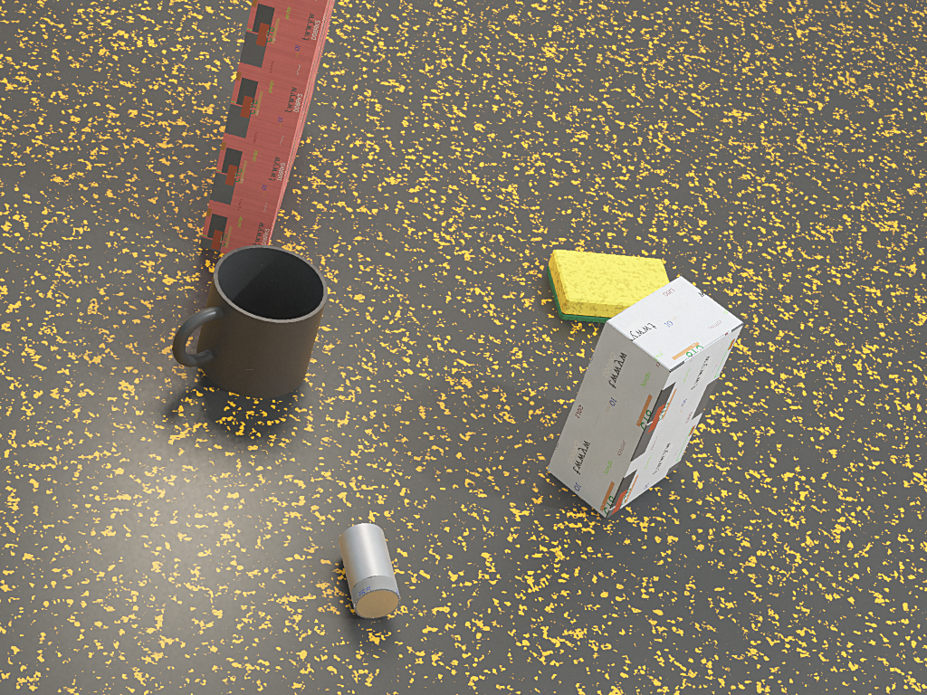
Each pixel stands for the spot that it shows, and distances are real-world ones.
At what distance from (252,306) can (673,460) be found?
0.353 m

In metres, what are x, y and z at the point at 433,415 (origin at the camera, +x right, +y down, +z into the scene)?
(-0.024, 0.054, 1.606)

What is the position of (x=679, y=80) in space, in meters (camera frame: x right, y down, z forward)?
(0.217, -0.269, 2.056)

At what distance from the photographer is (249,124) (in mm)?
1598

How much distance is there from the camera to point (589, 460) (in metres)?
1.556

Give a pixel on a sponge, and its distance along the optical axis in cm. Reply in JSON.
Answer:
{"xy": [601, 283], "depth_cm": 174.2}

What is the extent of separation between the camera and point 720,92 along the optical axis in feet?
6.750

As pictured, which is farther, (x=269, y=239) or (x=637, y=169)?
(x=637, y=169)

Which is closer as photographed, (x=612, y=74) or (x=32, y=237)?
(x=32, y=237)

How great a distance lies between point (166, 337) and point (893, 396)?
2.066 feet

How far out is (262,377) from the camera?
61.26 inches

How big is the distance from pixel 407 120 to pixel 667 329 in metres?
0.480

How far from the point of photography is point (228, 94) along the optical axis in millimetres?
1848

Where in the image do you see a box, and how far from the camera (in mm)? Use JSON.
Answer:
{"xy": [643, 395], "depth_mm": 1493}

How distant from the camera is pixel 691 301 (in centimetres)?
153.0

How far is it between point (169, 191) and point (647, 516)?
0.491 metres

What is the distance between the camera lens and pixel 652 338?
1.486 metres

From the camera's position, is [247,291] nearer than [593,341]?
Yes

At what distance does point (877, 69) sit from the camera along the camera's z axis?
2.170 m
